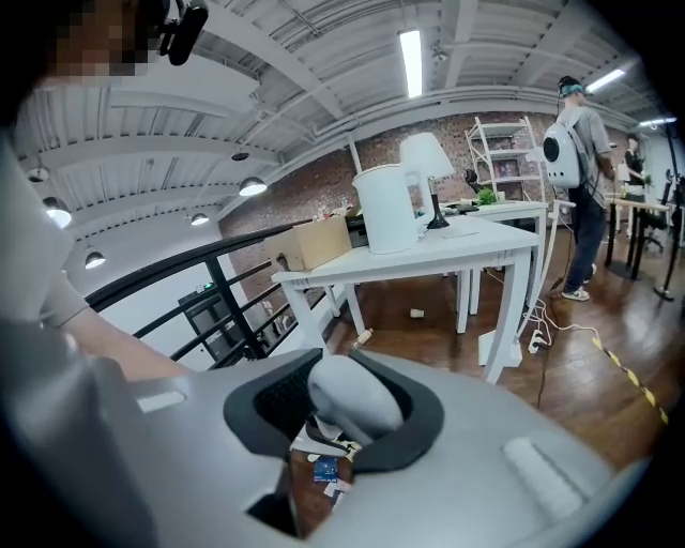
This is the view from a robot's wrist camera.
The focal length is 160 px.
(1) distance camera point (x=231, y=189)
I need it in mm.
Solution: Close to 4138 mm.
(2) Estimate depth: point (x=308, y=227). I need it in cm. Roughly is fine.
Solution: Estimated at 47 cm.
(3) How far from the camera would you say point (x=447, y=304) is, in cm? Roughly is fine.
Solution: Depth: 123 cm.
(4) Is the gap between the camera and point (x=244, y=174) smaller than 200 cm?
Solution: No.
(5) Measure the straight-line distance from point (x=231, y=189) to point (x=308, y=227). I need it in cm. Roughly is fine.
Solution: It's about 538 cm.
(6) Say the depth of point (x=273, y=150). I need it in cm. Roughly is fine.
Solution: That's 318 cm.
